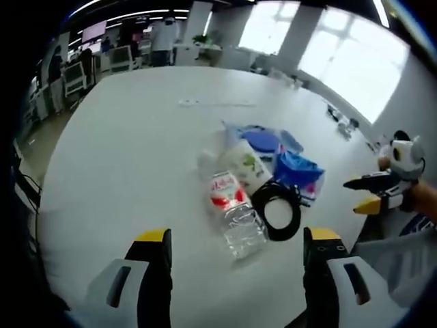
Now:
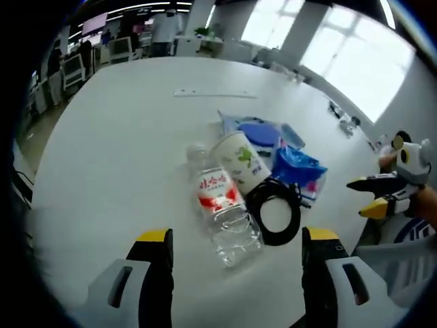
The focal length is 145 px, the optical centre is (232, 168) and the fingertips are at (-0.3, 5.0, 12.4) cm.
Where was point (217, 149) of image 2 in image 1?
[224, 156]
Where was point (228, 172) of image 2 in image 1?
[235, 175]
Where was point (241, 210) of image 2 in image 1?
[248, 208]
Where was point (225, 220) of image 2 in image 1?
[234, 216]
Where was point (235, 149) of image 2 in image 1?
[240, 155]
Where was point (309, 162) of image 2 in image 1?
[308, 166]
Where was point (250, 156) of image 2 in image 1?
[253, 161]
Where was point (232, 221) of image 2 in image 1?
[240, 217]
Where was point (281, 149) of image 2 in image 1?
[281, 155]
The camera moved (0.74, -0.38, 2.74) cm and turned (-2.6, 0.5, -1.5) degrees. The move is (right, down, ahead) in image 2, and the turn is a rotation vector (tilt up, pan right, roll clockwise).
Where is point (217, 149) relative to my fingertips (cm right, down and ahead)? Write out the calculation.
Same point in image 1: (224, 156)
Lens distortion: small
Without the rotation = (224, 156) rotated by (2.6, -0.5, 1.5) degrees = (223, 149)
Disparity in x = 223 - 217 = 6 px, too small to triangulate
Depth by eye: about 20.4 cm
Right of the camera = (x - centre x) * depth / focal length = (217 - 232) * 20.4 / 145 = -2.1 cm
Down from the camera = (y - centre y) * depth / focal length = (149 - 168) * 20.4 / 145 = -2.7 cm
From the fingertips = (right, down, depth) - fingertips = (-2.1, -2.7, 20.4) - (-0.3, 5.0, 12.4) = (-1.8, -7.7, 8.0) cm
Is that point where the fingertips would close? no
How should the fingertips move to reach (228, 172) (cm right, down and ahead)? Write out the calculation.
Same point in image 1: (235, 175)
Lens distortion: small
Without the rotation = (235, 175) rotated by (2.6, -0.5, 1.5) degrees = (234, 168)
Disparity in x = 234 - 228 = 6 px, too small to triangulate
Depth by eye: about 20.0 cm
Right of the camera = (x - centre x) * depth / focal length = (228 - 232) * 20.0 / 145 = -0.6 cm
Down from the camera = (y - centre y) * depth / focal length = (172 - 168) * 20.0 / 145 = 0.6 cm
From the fingertips = (right, down, depth) - fingertips = (-0.6, 0.6, 20.0) - (-0.3, 5.0, 12.4) = (-0.3, -4.4, 7.6) cm
Is that point where the fingertips would close? no
